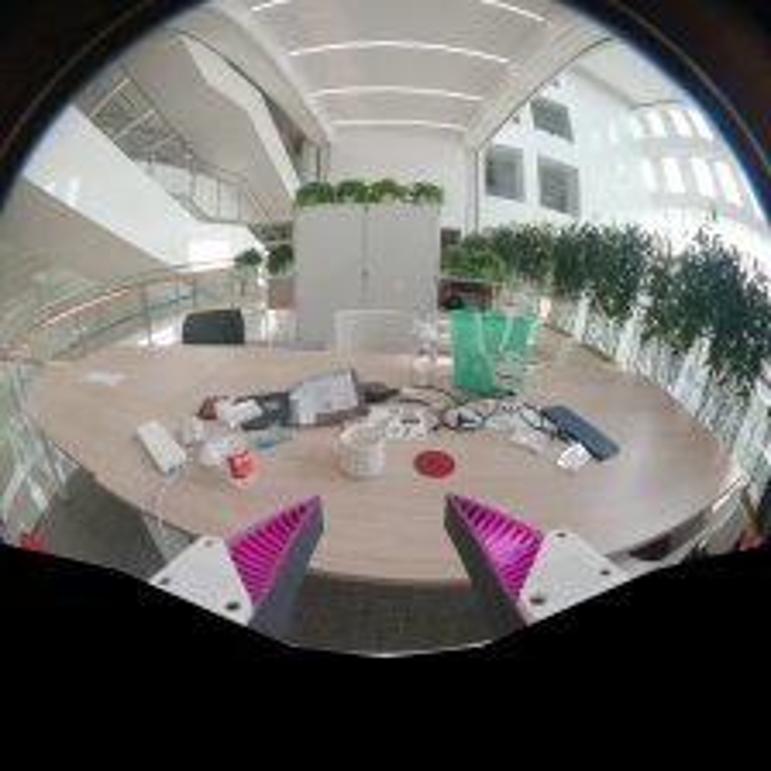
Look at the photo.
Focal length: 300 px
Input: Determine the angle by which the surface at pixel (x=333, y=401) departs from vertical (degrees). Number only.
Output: 75
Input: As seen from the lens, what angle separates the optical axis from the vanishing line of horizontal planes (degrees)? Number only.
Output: 24
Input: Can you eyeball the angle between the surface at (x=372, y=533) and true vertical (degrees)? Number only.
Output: 90
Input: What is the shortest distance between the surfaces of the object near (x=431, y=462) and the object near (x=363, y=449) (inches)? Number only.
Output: 2.6
